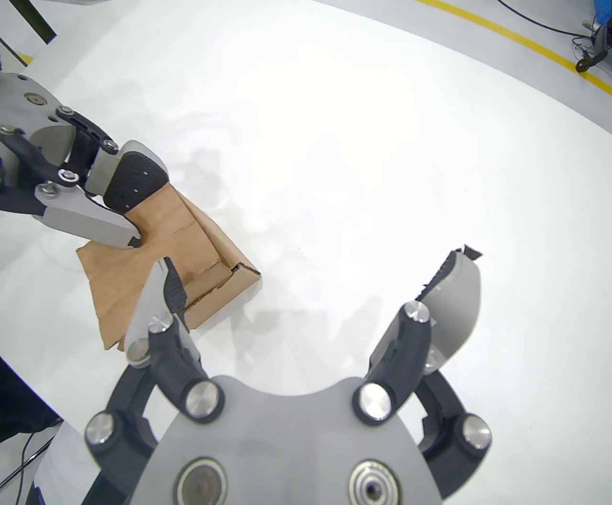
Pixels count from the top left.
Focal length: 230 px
From the camera, how far is the point at <281, 345> in mm?
Answer: 213 mm.
Work out how far the point at <261, 368> is from the camera's viewpoint. (Unit: mm)
Answer: 209 mm.
Estimate the camera's range to the point at <303, 94>. (Unit: mm)
Answer: 272 mm.
What depth would a depth sensor at the camera report for the point at <495, 208> in mm?
Answer: 234 mm.
Give the depth of the point at <370, 243> relative to the camera. (Unit: mm)
Answer: 231 mm.
Estimate depth: the point at <59, 259>. (Unit: mm)
Answer: 239 mm.
From this vantage point, how far off is the point at <236, 141> in mm?
Answer: 262 mm.
